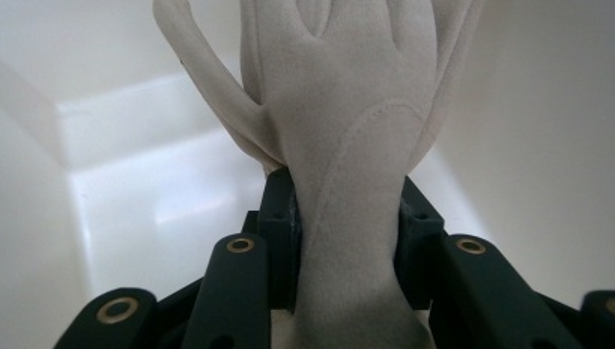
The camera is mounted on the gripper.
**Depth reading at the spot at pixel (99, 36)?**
about 17.4cm

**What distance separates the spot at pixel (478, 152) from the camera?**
about 18.4cm

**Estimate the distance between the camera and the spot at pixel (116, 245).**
about 17.4cm

